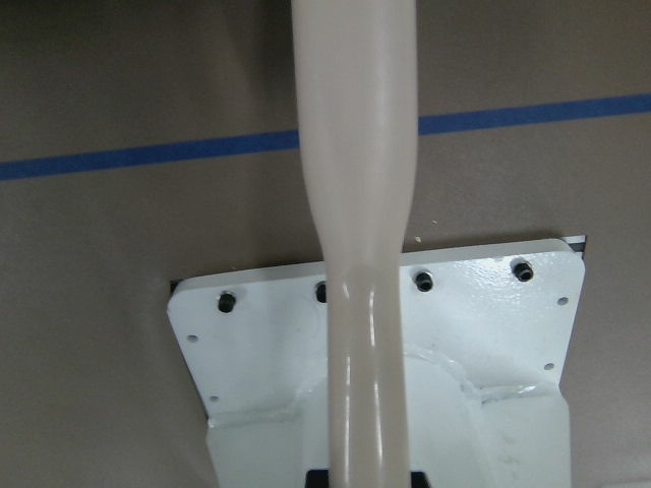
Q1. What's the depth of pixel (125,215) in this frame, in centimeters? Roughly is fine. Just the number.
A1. 27

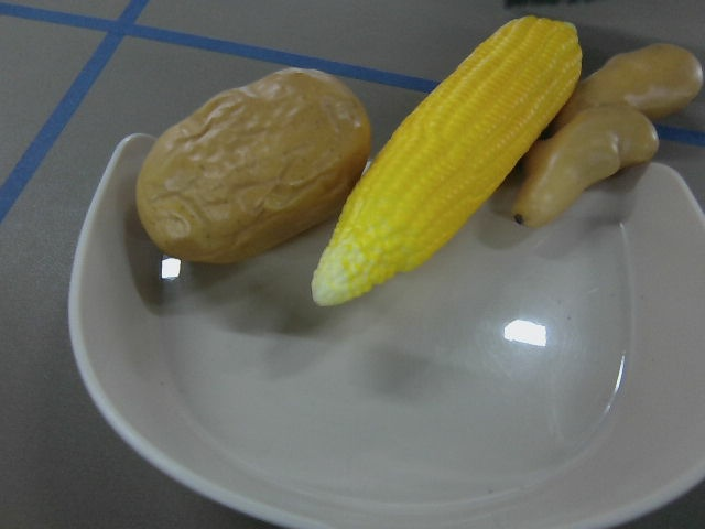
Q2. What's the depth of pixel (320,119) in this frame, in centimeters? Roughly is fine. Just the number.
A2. 19

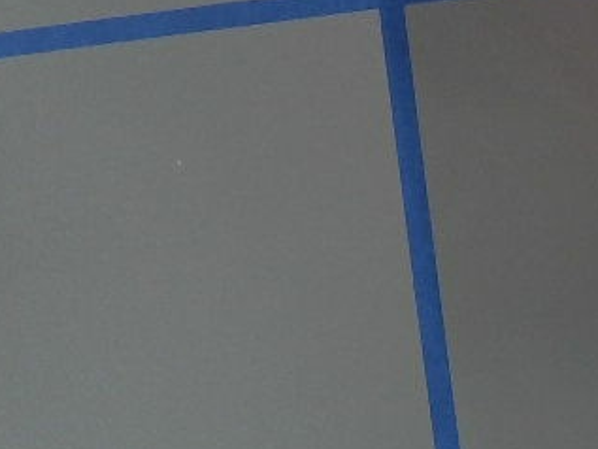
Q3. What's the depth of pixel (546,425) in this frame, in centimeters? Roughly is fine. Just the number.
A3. 34

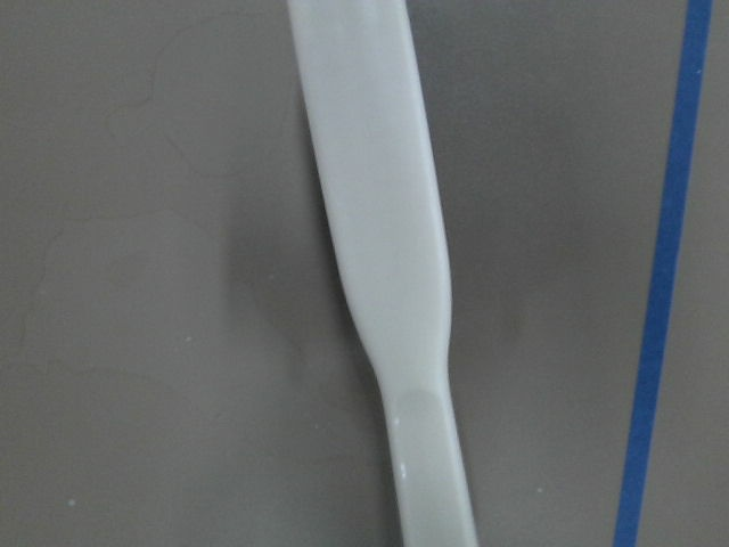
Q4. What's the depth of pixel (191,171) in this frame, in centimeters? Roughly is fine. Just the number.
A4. 23

